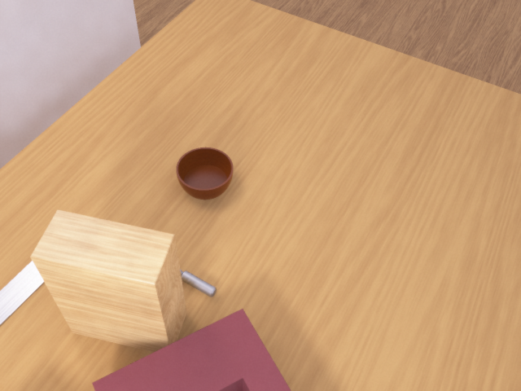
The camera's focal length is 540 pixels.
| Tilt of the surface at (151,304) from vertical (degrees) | 0 |
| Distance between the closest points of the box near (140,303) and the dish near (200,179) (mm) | 155 |
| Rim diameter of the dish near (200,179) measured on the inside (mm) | 71 |
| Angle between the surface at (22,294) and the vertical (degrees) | 89 |
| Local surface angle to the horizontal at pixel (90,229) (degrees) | 0 |
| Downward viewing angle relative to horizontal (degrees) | 52 |
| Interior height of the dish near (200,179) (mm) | 27 |
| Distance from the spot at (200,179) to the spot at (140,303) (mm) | 273 |
